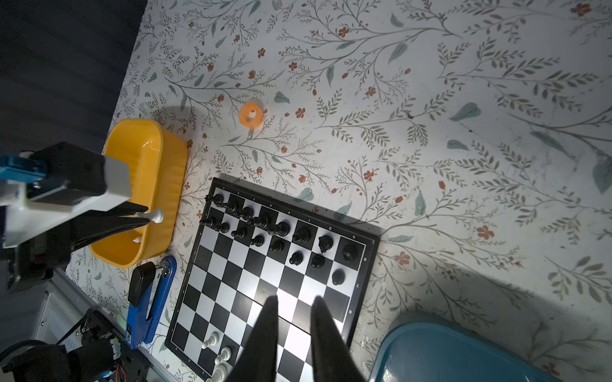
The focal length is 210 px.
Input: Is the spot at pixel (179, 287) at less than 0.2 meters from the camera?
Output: Nope
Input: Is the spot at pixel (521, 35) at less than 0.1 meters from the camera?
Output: Nope
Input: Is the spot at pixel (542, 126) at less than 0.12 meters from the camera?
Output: Nope
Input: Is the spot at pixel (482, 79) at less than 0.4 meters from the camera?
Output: Yep
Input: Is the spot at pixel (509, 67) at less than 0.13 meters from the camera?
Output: Nope
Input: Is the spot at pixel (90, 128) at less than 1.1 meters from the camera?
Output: Yep
